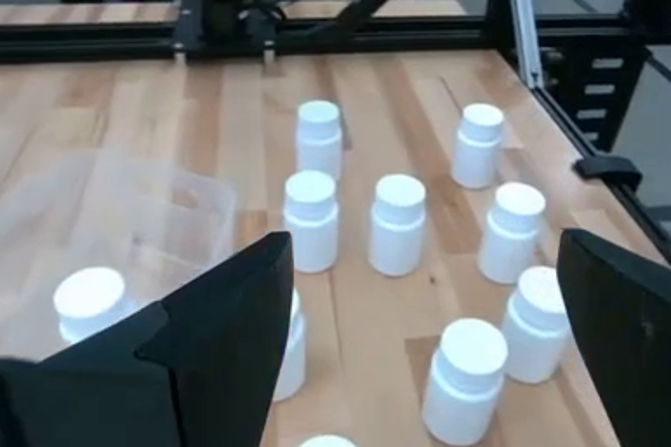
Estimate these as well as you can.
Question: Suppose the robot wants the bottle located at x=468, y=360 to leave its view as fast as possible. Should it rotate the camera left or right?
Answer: left

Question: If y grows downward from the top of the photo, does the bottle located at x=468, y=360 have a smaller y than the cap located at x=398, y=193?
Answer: no

